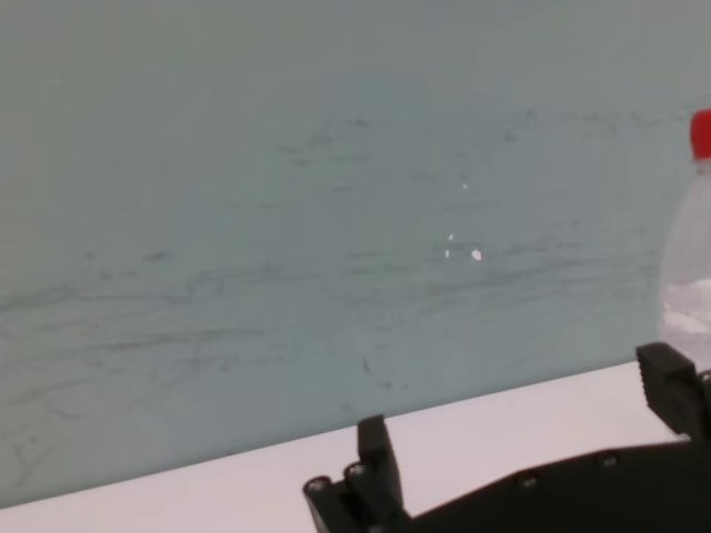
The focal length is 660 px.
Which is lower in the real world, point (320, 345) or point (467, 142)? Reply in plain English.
The one that's lower is point (320, 345).
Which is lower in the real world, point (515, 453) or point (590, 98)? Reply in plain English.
Of point (515, 453) and point (590, 98), point (515, 453) is lower.
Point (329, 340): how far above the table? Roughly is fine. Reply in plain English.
Measured up from the table, point (329, 340) is at 0.07 meters.
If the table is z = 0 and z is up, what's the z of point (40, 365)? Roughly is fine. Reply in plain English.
Point (40, 365) is 0.10 meters above the table.
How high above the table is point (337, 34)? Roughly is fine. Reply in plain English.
Measured up from the table, point (337, 34) is at 0.30 meters.
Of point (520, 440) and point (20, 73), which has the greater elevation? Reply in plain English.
The one that's higher is point (20, 73).
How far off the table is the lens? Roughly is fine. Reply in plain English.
The lens's height over the table is 0.24 meters.
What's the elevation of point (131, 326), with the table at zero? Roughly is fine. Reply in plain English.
Measured up from the table, point (131, 326) is at 0.11 meters.
